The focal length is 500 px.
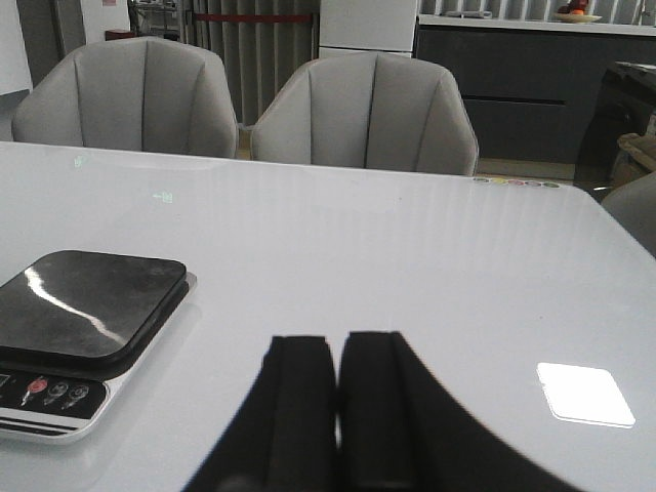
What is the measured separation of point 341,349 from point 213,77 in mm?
899

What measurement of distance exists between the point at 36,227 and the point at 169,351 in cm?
32.0

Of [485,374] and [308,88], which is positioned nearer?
[485,374]

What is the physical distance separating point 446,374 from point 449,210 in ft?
1.20

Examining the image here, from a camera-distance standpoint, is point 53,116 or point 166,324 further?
point 53,116

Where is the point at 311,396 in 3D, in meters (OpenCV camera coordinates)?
(-0.003, 0.029, 0.092)

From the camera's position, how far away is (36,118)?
111.7cm

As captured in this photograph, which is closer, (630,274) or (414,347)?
(414,347)

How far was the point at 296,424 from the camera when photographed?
0.08m

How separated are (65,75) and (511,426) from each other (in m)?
1.19

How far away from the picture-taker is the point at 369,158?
1185 millimetres

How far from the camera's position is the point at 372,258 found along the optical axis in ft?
1.89

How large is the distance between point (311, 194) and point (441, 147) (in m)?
0.42

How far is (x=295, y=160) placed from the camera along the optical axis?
1.15m

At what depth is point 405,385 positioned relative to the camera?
0.304 feet

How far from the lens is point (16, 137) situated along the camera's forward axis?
110.9 cm

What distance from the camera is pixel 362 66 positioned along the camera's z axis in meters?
1.17

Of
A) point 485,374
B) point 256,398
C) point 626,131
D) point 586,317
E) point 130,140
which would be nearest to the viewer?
point 256,398

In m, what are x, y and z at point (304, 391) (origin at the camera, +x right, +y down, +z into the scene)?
(-0.004, 0.029, 0.094)

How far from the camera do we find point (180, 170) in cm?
83.8

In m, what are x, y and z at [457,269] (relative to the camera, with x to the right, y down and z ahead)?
(0.148, 0.039, 0.565)

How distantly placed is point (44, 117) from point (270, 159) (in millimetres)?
508

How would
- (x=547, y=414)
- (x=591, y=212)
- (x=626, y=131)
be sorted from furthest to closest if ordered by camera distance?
(x=626, y=131) → (x=591, y=212) → (x=547, y=414)
